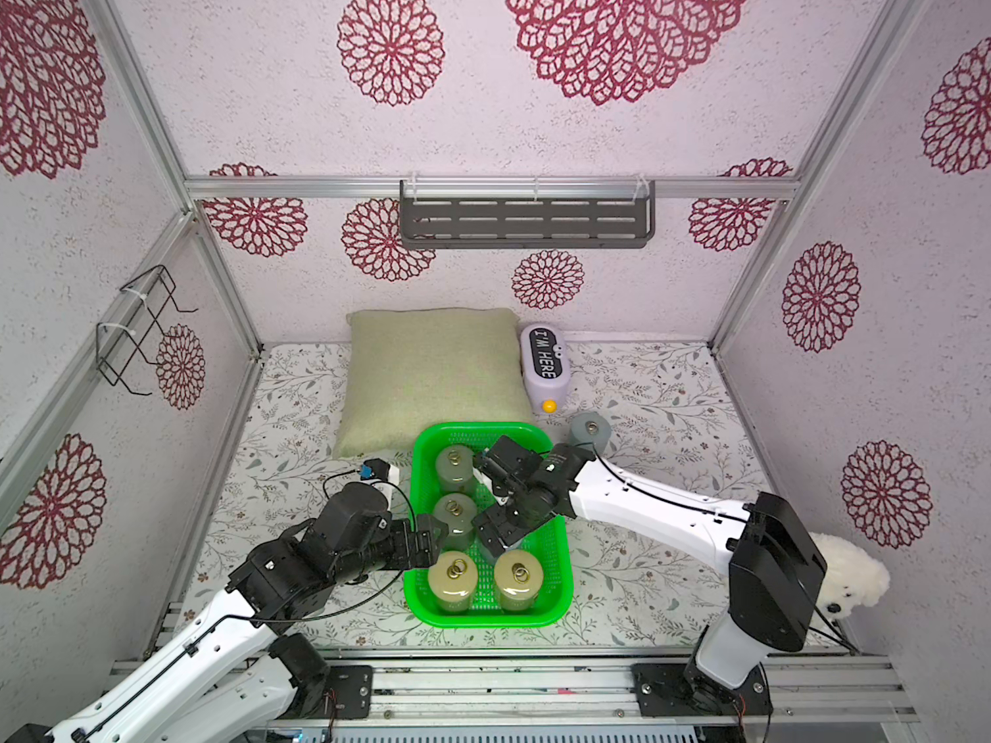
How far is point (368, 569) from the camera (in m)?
0.604
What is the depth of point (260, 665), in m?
0.632
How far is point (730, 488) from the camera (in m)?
0.987
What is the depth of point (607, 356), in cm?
122.4
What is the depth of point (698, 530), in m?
0.479
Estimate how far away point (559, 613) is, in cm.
74.7
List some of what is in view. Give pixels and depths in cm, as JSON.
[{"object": "lavender digital clock", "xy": [545, 352], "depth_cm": 108.1}, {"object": "green square pillow", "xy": [456, 366], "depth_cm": 101.9}, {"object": "aluminium base rail", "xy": [494, 684], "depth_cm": 76.9}]
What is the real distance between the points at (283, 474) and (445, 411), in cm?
36.6
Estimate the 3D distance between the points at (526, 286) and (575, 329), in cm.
19.3
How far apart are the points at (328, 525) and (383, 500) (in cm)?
7.1
